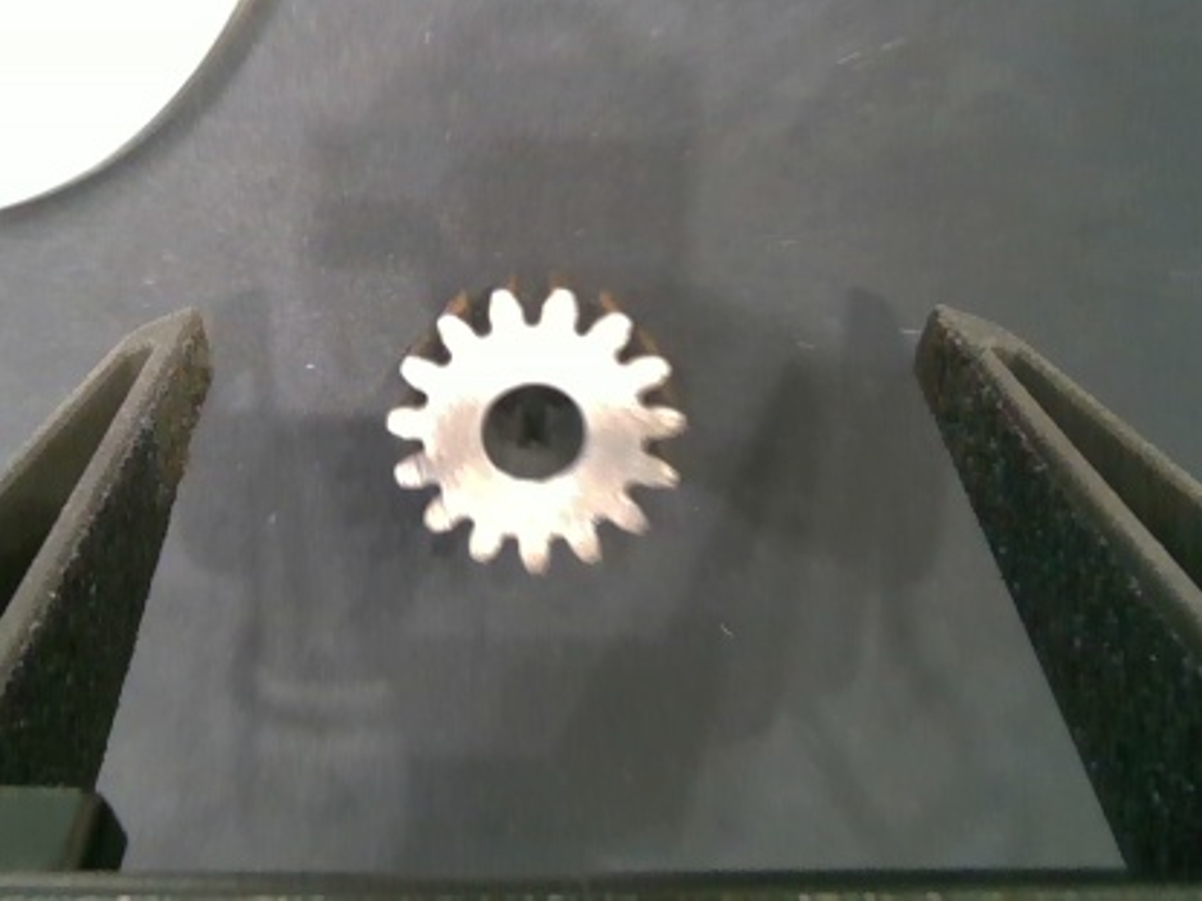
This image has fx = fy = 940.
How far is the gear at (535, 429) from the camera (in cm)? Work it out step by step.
True size: about 3.8 cm
Opposite edges: (472, 521), (615, 314)
Size in the image = sqrt((615 - 472)^2 + (521 - 314)^2) = 252 px
Distance = focal length * true size / size in the image = 940 * 3.8 / 252 = 14.2 cm
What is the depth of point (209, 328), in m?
0.159
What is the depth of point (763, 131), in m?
0.146
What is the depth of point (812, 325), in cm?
15.2
